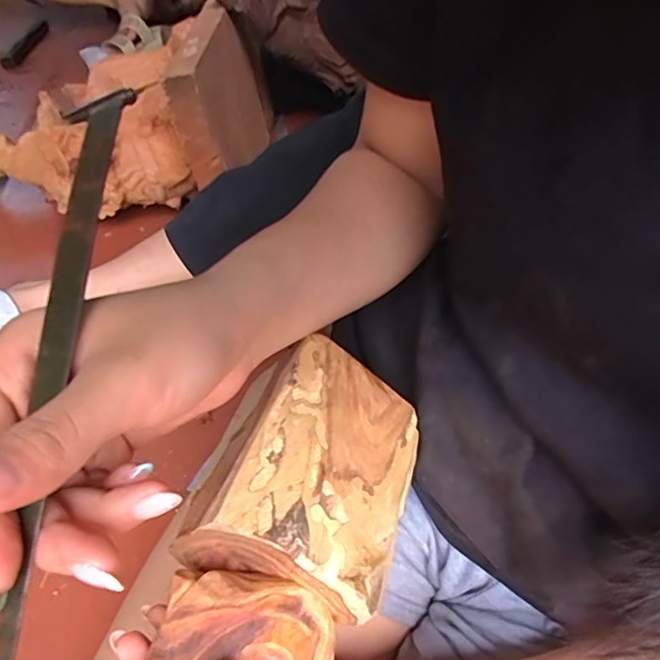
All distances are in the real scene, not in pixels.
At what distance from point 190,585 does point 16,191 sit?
957 mm

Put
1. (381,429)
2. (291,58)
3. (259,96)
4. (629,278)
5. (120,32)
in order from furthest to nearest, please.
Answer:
1. (120,32)
2. (259,96)
3. (291,58)
4. (381,429)
5. (629,278)

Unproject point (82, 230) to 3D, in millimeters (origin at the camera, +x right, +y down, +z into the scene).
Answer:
(-84, -33, 173)

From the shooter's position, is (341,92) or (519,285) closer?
(519,285)

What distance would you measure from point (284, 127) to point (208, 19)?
28.2cm

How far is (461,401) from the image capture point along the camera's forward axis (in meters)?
0.276

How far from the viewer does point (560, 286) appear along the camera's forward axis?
0.691 ft

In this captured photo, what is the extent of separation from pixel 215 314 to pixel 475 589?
8.56 inches

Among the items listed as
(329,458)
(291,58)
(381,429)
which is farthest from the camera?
(291,58)

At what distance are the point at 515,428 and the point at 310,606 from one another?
13.0 cm

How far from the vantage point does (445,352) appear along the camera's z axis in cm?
29.4

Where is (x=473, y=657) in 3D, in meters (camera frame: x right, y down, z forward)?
(0.073, 0.167, 0.254)

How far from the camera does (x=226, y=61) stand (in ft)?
2.317

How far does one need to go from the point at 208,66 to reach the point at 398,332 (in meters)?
0.470

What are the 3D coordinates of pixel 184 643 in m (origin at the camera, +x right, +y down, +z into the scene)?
(-0.055, 0.120, 0.185)

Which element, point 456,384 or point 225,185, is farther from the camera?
point 225,185

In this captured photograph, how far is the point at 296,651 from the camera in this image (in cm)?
19.5

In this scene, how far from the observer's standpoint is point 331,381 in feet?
0.832

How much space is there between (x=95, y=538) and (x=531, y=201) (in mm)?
195

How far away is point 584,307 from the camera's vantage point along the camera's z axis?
20.5 cm

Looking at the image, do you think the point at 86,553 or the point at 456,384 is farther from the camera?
the point at 456,384

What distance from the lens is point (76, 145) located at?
2.210ft

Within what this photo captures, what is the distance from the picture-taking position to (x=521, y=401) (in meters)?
0.248
